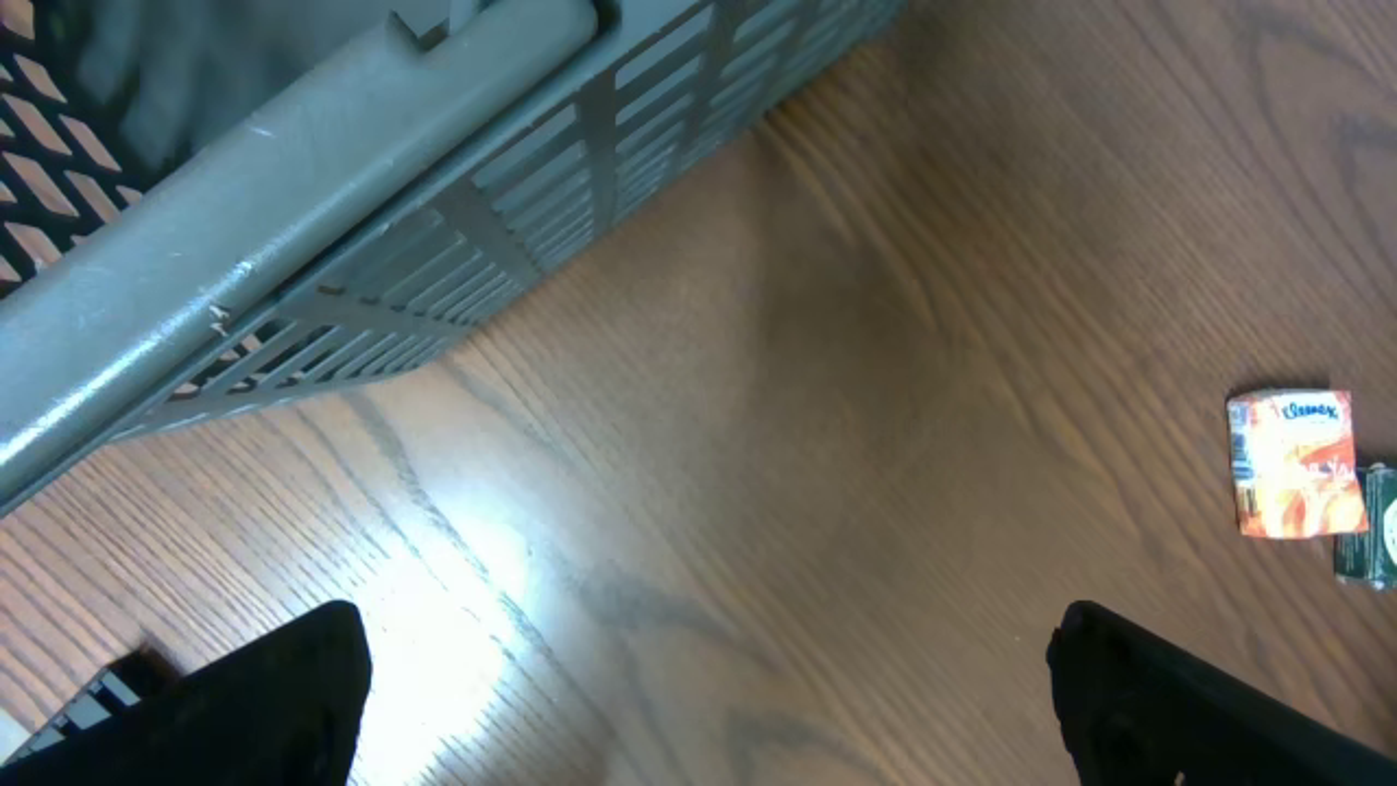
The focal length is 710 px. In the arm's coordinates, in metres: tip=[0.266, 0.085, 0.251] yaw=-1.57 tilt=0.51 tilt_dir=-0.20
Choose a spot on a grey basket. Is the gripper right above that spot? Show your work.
Grey basket: at (444, 160)
Where the gripper would land: (643, 484)
Gap right in the image ≈ -0.042 m
Gap up in the image ≈ 0.075 m
Image right, in the arm's axes = (cos(yaw), sin(yaw)) = (cos(-1.57), sin(-1.57)) = (0.001, -1.000)
Image up, in the arm's axes = (-sin(yaw), cos(yaw)) = (1.000, 0.001)
Move = gap right × image right + gap up × image up = -0.042 × (0.001, -1.000) + 0.075 × (1.000, 0.001) = (0.075, 0.042) m
New position = tip + move = (0.266, 0.085) + (0.075, 0.042) = (0.341, 0.127) m
Length of the move = √(0.075² + 0.042²) = 0.086 m
Lined up (within 0.02 m)? 0.086 ≥ 0.02, so no
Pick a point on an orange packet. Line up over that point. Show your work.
Orange packet: at (1293, 424)
Where the gripper would land: (643, 484)
Gap right in the image ≈ 0.326 m
Gap up in the image ≈ 0.034 m
Image right, in the arm's axes = (cos(yaw), sin(yaw)) = (cos(-1.57), sin(-1.57)) = (0.001, -1.000)
Image up, in the arm's axes = (-sin(yaw), cos(yaw)) = (1.000, 0.001)
Move = gap right × image right + gap up × image up = 0.326 × (0.001, -1.000) + 0.034 × (1.000, 0.001) = (0.034, -0.326) m
New position = tip + move = (0.266, 0.085) + (0.034, -0.326) = (0.300, -0.241) m
Length of the move = √(0.034² + (-0.326)²) = 0.328 m
Lined up before the move (within 0.02 m)? 0.328 ≥ 0.02, so no
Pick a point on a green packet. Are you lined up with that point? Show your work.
Green packet: at (1365, 549)
Where the gripper would land: (643, 484)
Gap right in the image ≈ 0.379 m
Gap up in the image ≈ -0.031 m
Image right, in the arm's axes = (cos(yaw), sin(yaw)) = (cos(-1.57), sin(-1.57)) = (0.001, -1.000)
Image up, in the arm's axes = (-sin(yaw), cos(yaw)) = (1.000, 0.001)
Move = gap right × image right + gap up × image up = 0.379 × (0.001, -1.000) + (-0.031) × (1.000, 0.001) = (-0.031, -0.379) m
New position = tip + move = (0.266, 0.085) + (-0.031, -0.379) = (0.235, -0.294) m
Length of the move = √((-0.031)² + (-0.379)²) = 0.380 m
Lined up (within 0.02 m)? 0.380 ≥ 0.02, so no
